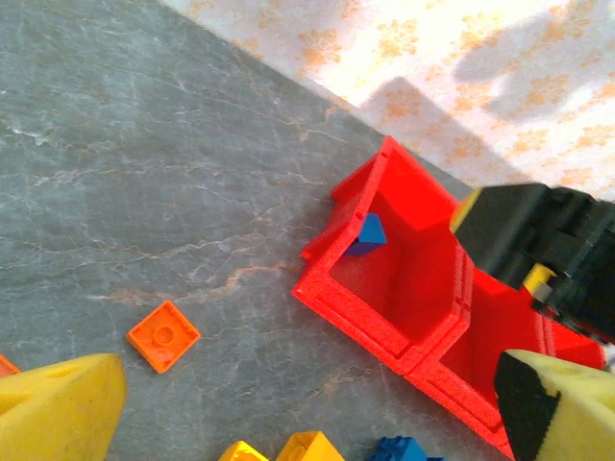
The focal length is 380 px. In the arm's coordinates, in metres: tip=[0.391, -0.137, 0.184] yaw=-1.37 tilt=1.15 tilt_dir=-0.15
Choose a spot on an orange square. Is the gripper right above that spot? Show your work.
Orange square: at (165, 333)
Going straight down, the gripper lands at: (127, 430)
Gap right in the image ≈ 0.008 m
Gap up in the image ≈ 0.054 m
Image right, in the arm's axes = (cos(yaw), sin(yaw)) = (cos(-1.37), sin(-1.37)) = (0.199, -0.980)
Image up, in the arm's axes = (-sin(yaw), cos(yaw)) = (0.980, 0.199)
Move = gap right × image right + gap up × image up = 0.008 × (0.199, -0.980) + 0.054 × (0.980, 0.199) = (0.055, 0.003) m
Target = tip + move = (0.391, -0.137) + (0.055, 0.003) = (0.446, -0.134) m
Distance to move = √(0.055² + 0.003²) = 0.055 m
Lined up (within 0.02 m)? 0.055 ≥ 0.02, so no
